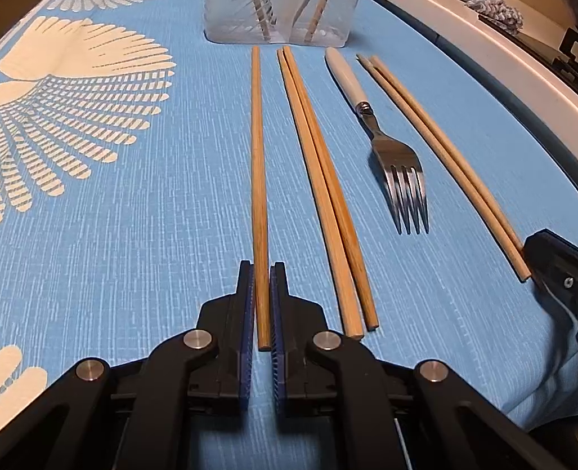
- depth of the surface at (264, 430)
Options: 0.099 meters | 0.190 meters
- 0.099 meters
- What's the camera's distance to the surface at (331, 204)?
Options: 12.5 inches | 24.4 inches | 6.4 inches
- 6.4 inches
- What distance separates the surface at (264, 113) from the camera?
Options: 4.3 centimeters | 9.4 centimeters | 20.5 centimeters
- 20.5 centimeters
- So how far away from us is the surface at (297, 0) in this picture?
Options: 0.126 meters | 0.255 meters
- 0.255 meters
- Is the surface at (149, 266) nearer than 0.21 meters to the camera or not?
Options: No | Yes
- Yes
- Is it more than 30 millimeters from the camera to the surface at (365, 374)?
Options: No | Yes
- Yes
